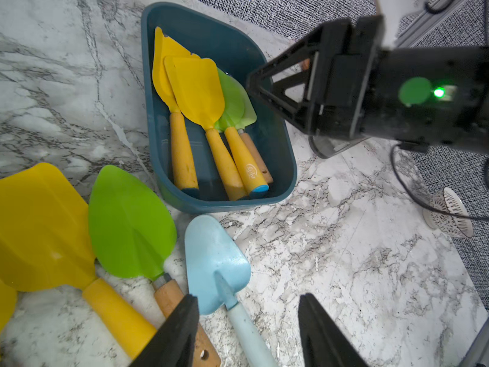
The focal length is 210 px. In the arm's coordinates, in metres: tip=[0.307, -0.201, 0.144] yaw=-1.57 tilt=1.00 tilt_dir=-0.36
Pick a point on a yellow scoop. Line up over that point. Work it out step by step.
Yellow scoop: at (193, 74)
Going straight down, the gripper lands at: (180, 295)
Offset right in the image ≈ -0.022 m (measured in the arm's xy plane; from this camera angle, the point appears right of the landing spot)
Offset up in the image ≈ 0.239 m
Image right, in the arm's axes = (cos(yaw), sin(yaw)) = (cos(-1.57), sin(-1.57)) = (0.001, -1.000)
Image up, in the arm's axes = (-sin(yaw), cos(yaw)) = (1.000, 0.001)
Move = offset right × image right + offset up × image up = -0.022 × (0.001, -1.000) + 0.239 × (1.000, 0.001) = (0.239, 0.022) m
Goal = tip + move = (0.307, -0.201) + (0.239, 0.022) = (0.546, -0.179) m
Length of the move = √(0.239² + 0.022²) = 0.240 m
Lined up already (within 0.02 m)? 0.240 ≥ 0.02, so no
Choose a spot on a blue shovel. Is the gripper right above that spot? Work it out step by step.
Blue shovel: at (217, 264)
Going straight down, the gripper lands at: (180, 295)
Offset right in the image ≈ 0.032 m
Offset up in the image ≈ 0.027 m
Image right, in the arm's axes = (cos(yaw), sin(yaw)) = (cos(-1.57), sin(-1.57)) = (0.001, -1.000)
Image up, in the arm's axes = (-sin(yaw), cos(yaw)) = (1.000, 0.001)
Move = offset right × image right + offset up × image up = 0.032 × (0.001, -1.000) + 0.027 × (1.000, 0.001) = (0.027, -0.032) m
Goal = tip + move = (0.307, -0.201) + (0.027, -0.032) = (0.334, -0.233) m
Length of the move = √(0.027² + (-0.032)²) = 0.042 m
Lined up (within 0.02 m)? 0.042 ≥ 0.02, so no
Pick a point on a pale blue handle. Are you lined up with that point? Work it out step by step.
Pale blue handle: at (258, 354)
Going straight down, the gripper lands at: (180, 295)
Offset right in the image ≈ 0.072 m
Offset up in the image ≈ -0.047 m
Image right, in the arm's axes = (cos(yaw), sin(yaw)) = (cos(-1.57), sin(-1.57)) = (0.001, -1.000)
Image up, in the arm's axes = (-sin(yaw), cos(yaw)) = (1.000, 0.001)
Move = offset right × image right + offset up × image up = 0.072 × (0.001, -1.000) + (-0.047) × (1.000, 0.001) = (-0.047, -0.072) m
Goal = tip + move = (0.307, -0.201) + (-0.047, -0.072) = (0.260, -0.273) m
Length of the move = √((-0.047)² + (-0.072)²) = 0.086 m
Lined up (within 0.02 m)? 0.086 ≥ 0.02, so no
